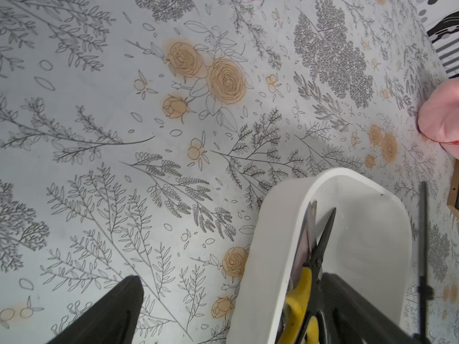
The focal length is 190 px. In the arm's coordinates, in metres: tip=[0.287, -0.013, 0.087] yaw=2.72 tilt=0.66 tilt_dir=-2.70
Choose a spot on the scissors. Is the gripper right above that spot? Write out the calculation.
Scissors: pixel (303, 311)
Going straight down, the gripper lands at: (187, 238)
Offset right in the image ≈ 0.089 m
Offset up in the image ≈ -0.060 m
Image right, in the arm's axes = (cos(yaw), sin(yaw)) = (cos(2.72), sin(2.72)) = (-0.912, 0.409)
Image up, in the arm's axes = (-sin(yaw), cos(yaw)) = (-0.409, -0.912)
Move = offset right * image right + offset up * image up = 0.089 * (-0.912, 0.409) + (-0.060) * (-0.409, -0.912) = (-0.057, 0.091) m
New position = tip + move = (0.287, -0.013) + (-0.057, 0.091) = (0.230, 0.078) m
Distance to move = sqrt((-0.057)^2 + 0.091^2) = 0.107 m
Lined up (within 0.02 m)? 0.107 >= 0.02, so no
